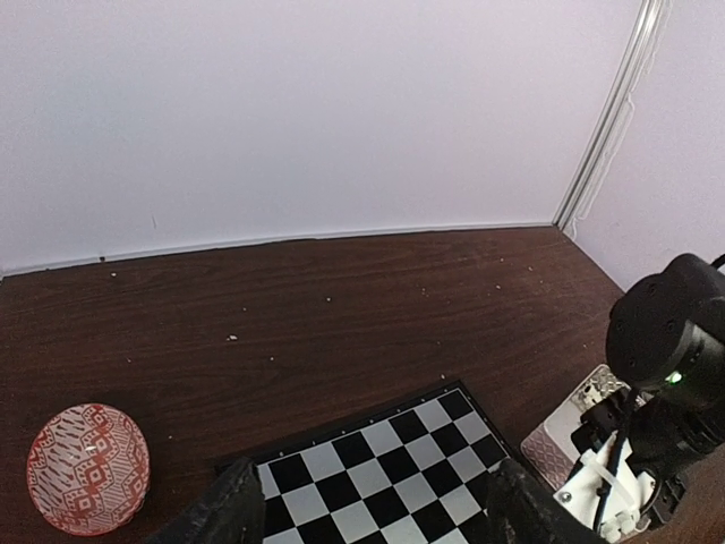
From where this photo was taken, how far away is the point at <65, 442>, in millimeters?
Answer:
It's 243 millimetres away.
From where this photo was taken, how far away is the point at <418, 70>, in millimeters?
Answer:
It's 507 millimetres away.
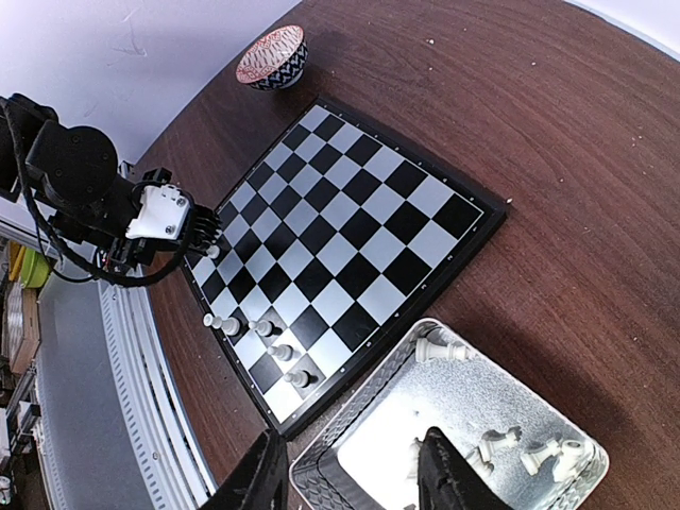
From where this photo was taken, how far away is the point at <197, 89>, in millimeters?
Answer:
It's 650 millimetres away.
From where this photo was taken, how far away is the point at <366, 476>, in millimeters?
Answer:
It's 260 millimetres away.
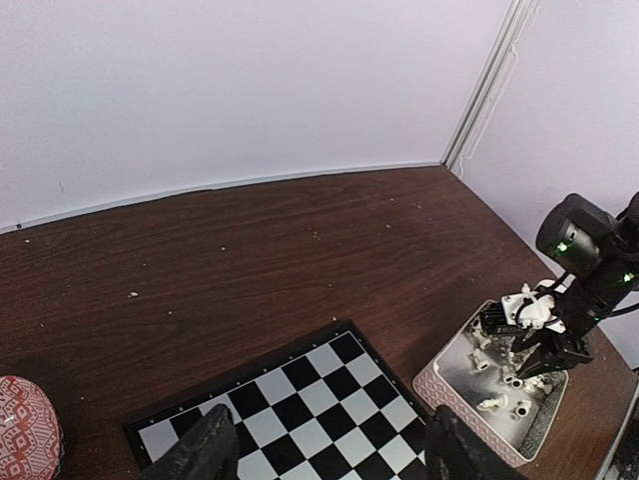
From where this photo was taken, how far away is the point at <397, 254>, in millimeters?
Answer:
It's 527 millimetres away.
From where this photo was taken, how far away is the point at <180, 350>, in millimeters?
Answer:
It's 330 millimetres away.
